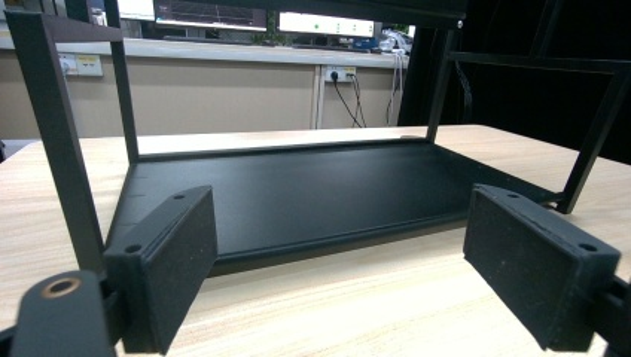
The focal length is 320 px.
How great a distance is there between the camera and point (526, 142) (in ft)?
1.667

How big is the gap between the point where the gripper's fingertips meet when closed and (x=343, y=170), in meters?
0.189

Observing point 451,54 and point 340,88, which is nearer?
point 451,54

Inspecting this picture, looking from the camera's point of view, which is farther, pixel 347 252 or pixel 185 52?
pixel 185 52

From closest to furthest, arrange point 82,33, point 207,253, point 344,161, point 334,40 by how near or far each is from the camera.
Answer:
point 207,253, point 82,33, point 344,161, point 334,40

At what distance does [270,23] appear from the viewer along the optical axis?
172.3 cm

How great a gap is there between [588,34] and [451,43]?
0.921 m

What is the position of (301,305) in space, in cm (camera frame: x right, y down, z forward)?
(-0.6, 6.2, 15.7)

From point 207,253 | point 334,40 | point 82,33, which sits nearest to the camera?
point 207,253

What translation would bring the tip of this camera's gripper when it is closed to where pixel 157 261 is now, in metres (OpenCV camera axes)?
(-0.045, 0.011, -0.043)

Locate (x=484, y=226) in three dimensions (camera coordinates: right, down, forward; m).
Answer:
(0.044, 0.012, 0.082)

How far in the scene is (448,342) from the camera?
0.463 feet

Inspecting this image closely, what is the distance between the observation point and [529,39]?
3.583 ft

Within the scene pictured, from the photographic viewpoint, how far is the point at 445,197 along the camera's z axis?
0.262 m

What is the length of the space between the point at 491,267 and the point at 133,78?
4.963ft

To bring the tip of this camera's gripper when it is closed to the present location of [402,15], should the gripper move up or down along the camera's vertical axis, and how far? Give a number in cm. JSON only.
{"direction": "up", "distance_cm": 17.1}

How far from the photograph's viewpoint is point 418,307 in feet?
0.527

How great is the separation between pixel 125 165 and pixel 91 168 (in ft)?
0.097

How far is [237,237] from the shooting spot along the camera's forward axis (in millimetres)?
187

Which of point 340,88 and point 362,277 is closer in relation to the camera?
point 362,277

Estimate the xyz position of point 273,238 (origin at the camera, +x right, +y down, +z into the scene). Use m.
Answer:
(-0.024, 0.035, 0.188)

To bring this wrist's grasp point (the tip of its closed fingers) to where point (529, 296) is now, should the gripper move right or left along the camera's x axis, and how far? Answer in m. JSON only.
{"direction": "right", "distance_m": 0.034}

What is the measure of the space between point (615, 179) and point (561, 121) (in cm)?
86.4

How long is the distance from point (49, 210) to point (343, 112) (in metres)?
1.514

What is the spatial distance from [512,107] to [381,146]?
1.075 m

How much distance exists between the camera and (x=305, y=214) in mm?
217

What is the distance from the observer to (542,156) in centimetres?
43.5
